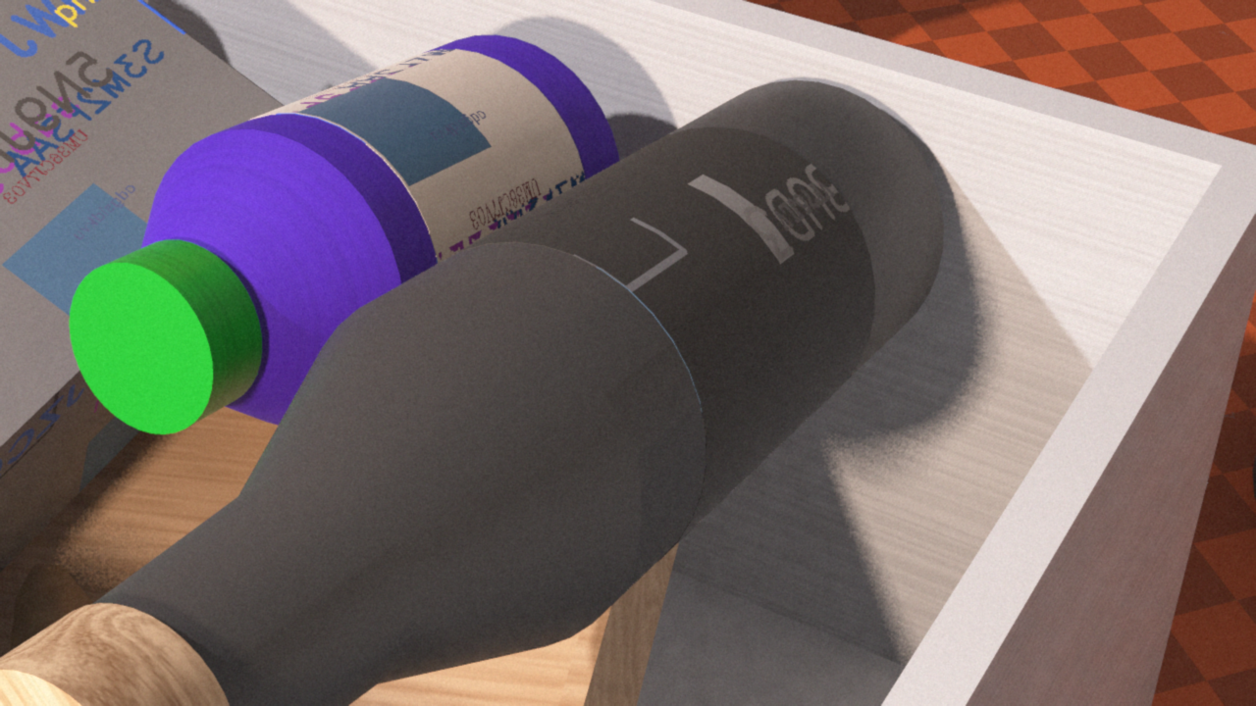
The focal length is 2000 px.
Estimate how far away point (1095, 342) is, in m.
0.414
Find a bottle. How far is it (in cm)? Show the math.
Pixel: (529, 419)
Edge pixels: (352, 314), (621, 594)
Apparent size = sqrt((621 - 352)^2 + (594 - 314)^2) = 388 px
Real size ≈ 5.8 cm
Depth = focal length * real size / apparent size = 2000 * 5.8 / 388 = 29.9 cm
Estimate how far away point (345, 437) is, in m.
0.273
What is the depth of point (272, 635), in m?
0.244
